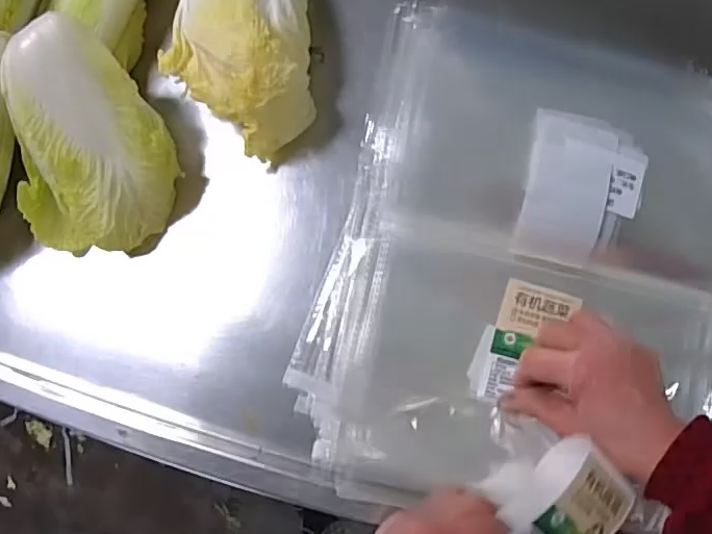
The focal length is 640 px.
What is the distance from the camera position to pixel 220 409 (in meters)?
0.464

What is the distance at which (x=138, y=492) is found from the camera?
3.995ft

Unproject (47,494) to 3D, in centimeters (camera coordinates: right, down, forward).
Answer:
(-68.9, 47.8, 123.0)

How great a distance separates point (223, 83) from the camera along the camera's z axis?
0.420 meters

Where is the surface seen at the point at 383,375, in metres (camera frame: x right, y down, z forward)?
(0.019, 0.076, 0.444)

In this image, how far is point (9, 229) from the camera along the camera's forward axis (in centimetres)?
52.1

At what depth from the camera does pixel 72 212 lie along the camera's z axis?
44.4 cm

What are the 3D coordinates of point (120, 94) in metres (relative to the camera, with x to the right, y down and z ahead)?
(-0.164, -0.123, 0.416)

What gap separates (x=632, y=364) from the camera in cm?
36.6

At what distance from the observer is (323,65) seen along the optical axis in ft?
1.627

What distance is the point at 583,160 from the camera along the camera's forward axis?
1.342 feet

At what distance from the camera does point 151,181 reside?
1.462 ft
